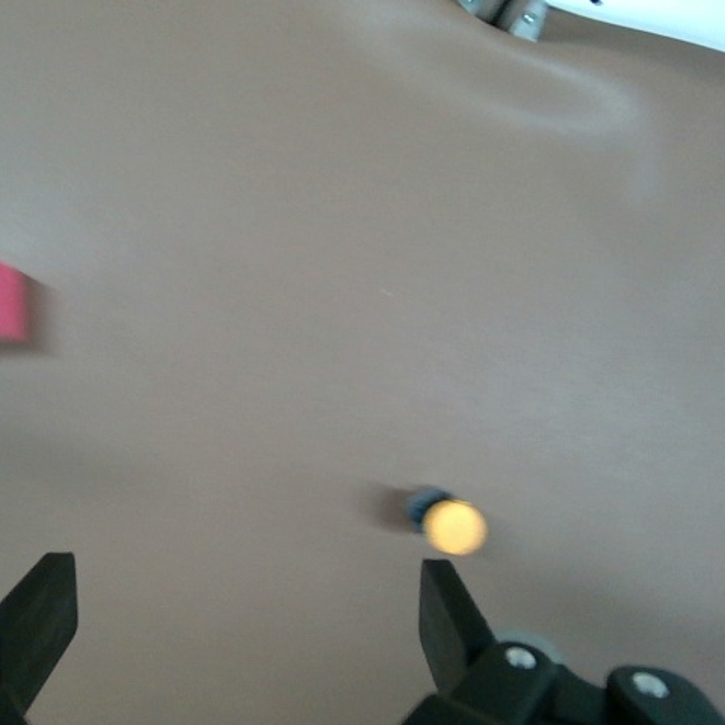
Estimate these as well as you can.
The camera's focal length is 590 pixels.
Is the button at (452,526) positioned to the left or right of the gripper in this frame?

right

Tell me how much farther the gripper must advance to line up with the button at (452,526). (Unit: cm) Number only.

25.9

